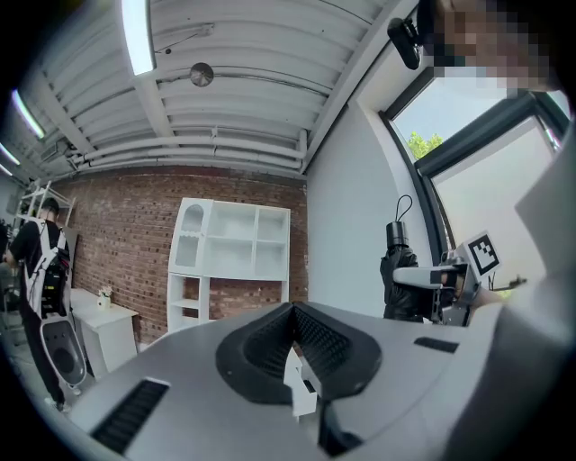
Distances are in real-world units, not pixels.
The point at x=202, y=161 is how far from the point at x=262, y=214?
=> 100.5 centimeters
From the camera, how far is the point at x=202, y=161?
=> 133.0 centimeters
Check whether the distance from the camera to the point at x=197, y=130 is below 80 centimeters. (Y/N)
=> N
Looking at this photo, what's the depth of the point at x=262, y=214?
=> 128.8 centimeters
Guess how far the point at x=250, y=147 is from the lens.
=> 118.5 centimeters
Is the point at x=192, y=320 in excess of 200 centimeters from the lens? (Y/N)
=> N
